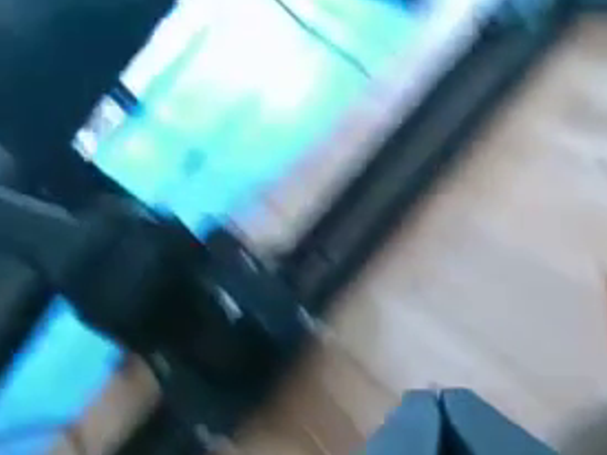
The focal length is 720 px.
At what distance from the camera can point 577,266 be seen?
406 millimetres

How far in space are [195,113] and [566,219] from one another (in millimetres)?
2719

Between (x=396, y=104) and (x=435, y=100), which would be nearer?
(x=435, y=100)

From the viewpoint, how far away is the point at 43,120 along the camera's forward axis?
0.978ft

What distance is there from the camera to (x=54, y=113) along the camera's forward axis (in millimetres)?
298

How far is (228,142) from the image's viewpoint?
2665 millimetres

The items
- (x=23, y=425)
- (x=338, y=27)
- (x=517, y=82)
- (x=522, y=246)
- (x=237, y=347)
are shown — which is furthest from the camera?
(x=338, y=27)

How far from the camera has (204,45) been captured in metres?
3.38

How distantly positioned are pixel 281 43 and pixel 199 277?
2.56 meters

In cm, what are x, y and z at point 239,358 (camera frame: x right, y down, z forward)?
(-4.3, 9.2, 50.1)

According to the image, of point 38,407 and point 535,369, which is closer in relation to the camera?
point 535,369

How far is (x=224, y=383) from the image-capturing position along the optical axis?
50.4 cm

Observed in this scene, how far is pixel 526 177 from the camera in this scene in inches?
18.71

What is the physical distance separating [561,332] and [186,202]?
7.419ft

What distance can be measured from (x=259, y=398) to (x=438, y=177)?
0.686 ft

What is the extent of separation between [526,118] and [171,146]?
2.55 metres

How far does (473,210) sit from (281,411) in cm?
19.3

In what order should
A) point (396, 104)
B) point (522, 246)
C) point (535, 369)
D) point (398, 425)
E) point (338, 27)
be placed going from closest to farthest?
point (398, 425) < point (535, 369) < point (522, 246) < point (396, 104) < point (338, 27)

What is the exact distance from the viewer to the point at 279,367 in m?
0.51

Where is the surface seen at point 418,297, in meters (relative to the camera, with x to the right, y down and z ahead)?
(0.078, 0.047, 0.475)

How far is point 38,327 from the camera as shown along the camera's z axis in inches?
29.95

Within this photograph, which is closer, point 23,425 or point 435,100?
point 435,100

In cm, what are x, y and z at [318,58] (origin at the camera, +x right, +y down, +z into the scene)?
(6.6, -60.3, 265.1)
